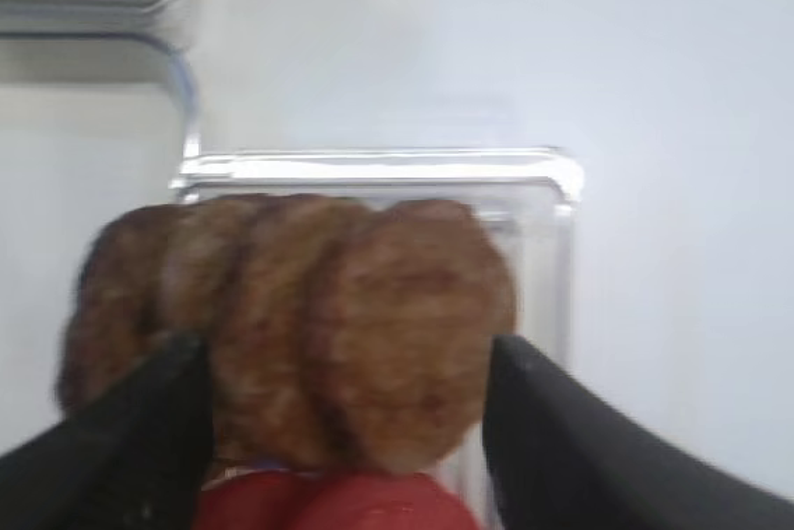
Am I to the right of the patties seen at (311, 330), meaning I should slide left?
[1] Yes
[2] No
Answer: 1
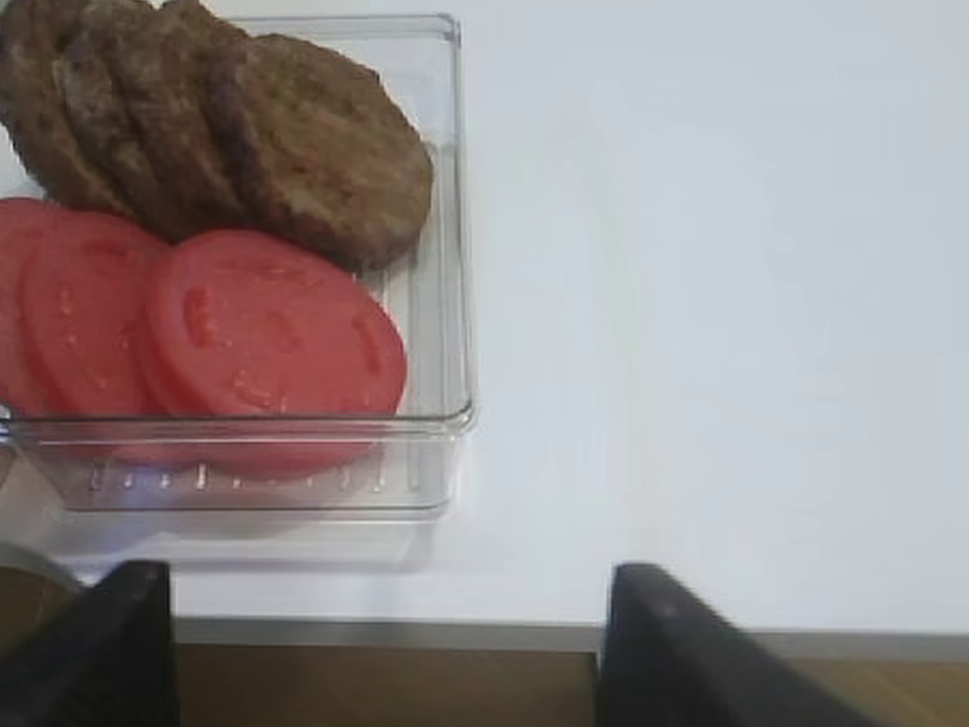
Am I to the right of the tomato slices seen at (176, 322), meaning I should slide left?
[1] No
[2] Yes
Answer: 2
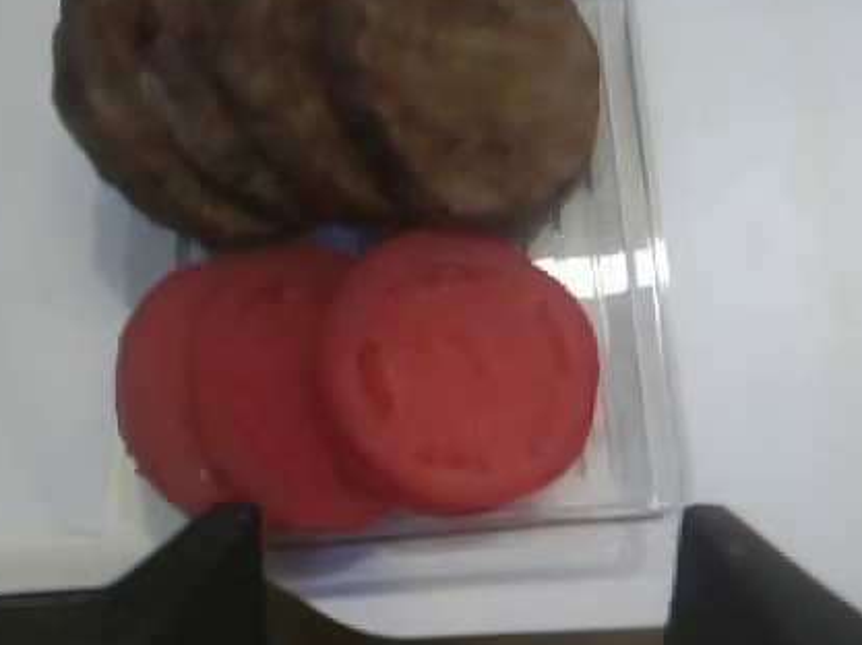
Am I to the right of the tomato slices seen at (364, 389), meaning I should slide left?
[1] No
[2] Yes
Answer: 2
